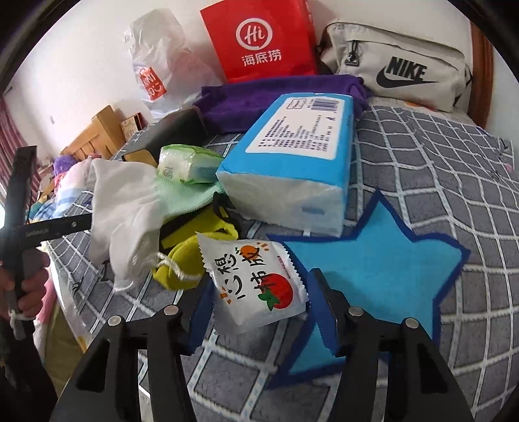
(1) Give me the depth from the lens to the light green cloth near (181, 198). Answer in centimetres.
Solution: 14.9 centimetres.
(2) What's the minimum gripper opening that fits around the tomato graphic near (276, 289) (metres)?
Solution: 0.020 metres.
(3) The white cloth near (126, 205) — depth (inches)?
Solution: 5.5 inches.
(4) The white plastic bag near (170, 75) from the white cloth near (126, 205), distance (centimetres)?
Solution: 41.0 centimetres.
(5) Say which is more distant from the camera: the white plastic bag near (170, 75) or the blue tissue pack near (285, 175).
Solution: The white plastic bag.
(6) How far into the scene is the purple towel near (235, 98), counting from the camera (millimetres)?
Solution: 402 millimetres.
